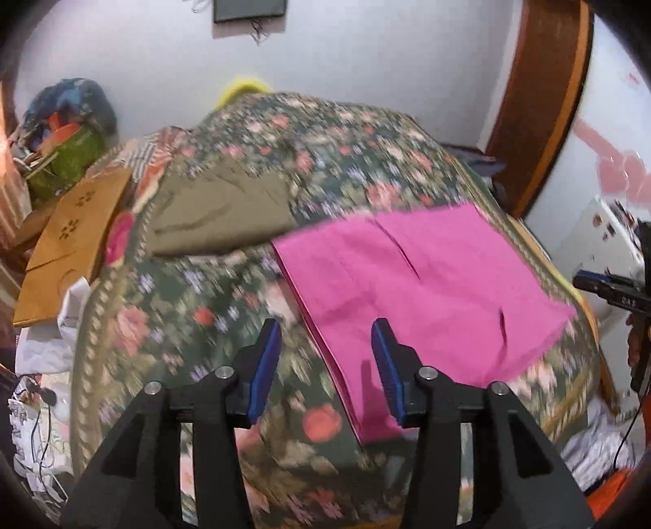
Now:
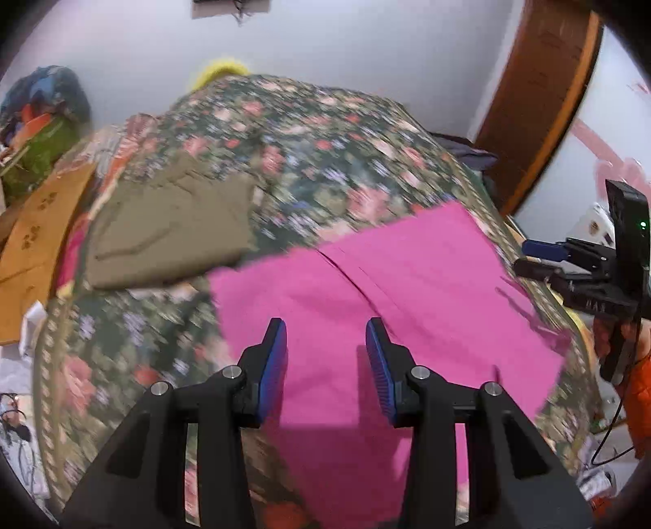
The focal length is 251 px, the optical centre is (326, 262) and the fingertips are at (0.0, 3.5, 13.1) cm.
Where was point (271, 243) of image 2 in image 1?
[308, 221]
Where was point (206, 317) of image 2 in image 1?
[257, 275]
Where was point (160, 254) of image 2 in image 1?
[213, 229]
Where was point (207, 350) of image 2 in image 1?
[259, 295]
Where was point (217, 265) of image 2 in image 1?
[264, 237]
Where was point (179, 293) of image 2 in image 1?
[232, 258]
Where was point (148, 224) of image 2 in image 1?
[202, 206]
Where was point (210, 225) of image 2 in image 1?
[257, 208]
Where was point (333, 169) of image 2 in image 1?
[354, 168]
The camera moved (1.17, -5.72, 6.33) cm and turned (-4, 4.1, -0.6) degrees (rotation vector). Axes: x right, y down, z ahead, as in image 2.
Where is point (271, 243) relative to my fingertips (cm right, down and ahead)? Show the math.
Same point in image 1: (308, 221)
Lens distortion: small
Without the rotation = (308, 221) rotated by (4, -4.1, 0.6) degrees = (290, 202)
Disparity in y = 202 − 243 = -41 px
Pixels from centre = 202 − 262 = -60 px
Depth = (focal length × move down − pixels from centre × move ahead) ÷ disparity = (251 × (-5.72) − (-60) × 6.33) ÷ (-41) = (-1435.72 − (-379.8)) ÷ (-41) = -1055.92 ÷ (-41) = 25.8 cm
Right of the camera = (x − centre x) × depth ÷ focal length = (271 − 326) × 25.8 ÷ 251 = -5.7 cm
Down from the camera = (y − centre y) × depth ÷ focal length = (243 − 262) × 25.8 ÷ 251 = -2.0 cm
From the fingertips = (right, down, depth) − fingertips = (-5.7, -2.0, 25.8) − (0.0, 3.5, 13.1) = (-5.7, -5.5, 12.7) cm
Is that point where the fingertips would close? no
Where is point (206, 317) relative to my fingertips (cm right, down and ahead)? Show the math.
Same point in image 1: (257, 275)
Lens distortion: too large to triangulate
Estimated depth ≈ 21.1 cm
Right of the camera ≈ -11.3 cm
Down from the camera ≈ 5.2 cm
From the fingertips = (right, down, depth) − fingertips = (-11.3, 5.2, 21.1) − (0.0, 3.5, 13.1) = (-11.3, 1.7, 8.0) cm
Is that point where the fingertips would close? no
